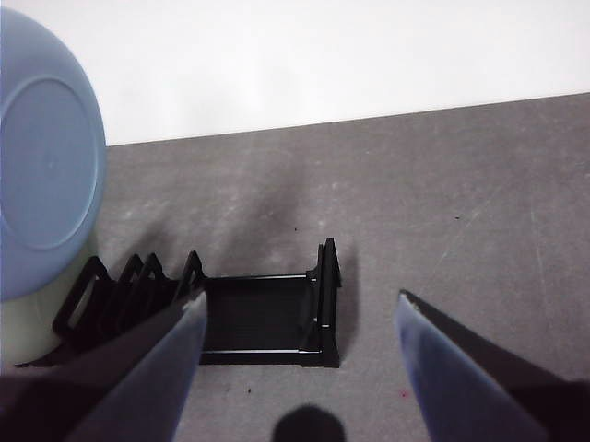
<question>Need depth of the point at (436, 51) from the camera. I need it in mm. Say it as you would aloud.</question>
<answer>Seven hundred fourteen millimetres</answer>
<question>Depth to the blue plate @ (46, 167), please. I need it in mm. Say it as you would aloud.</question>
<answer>Three hundred four millimetres</answer>
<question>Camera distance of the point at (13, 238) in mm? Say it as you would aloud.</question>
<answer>Two hundred eighty millimetres</answer>
